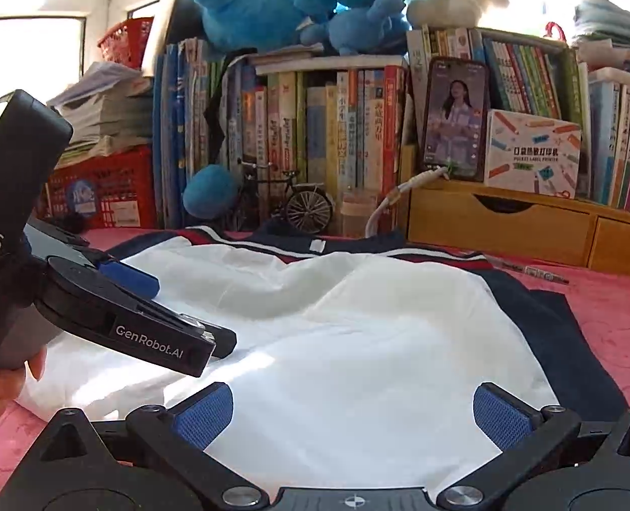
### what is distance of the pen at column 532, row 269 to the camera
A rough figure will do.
~38 centimeters.

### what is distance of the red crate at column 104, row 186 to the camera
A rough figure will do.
~56 centimeters.

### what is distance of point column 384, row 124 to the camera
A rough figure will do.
~43 centimeters.

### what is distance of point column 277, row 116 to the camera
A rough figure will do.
~50 centimeters.

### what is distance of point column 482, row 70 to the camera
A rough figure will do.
~41 centimeters.

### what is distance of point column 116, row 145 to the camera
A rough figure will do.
~46 centimeters.

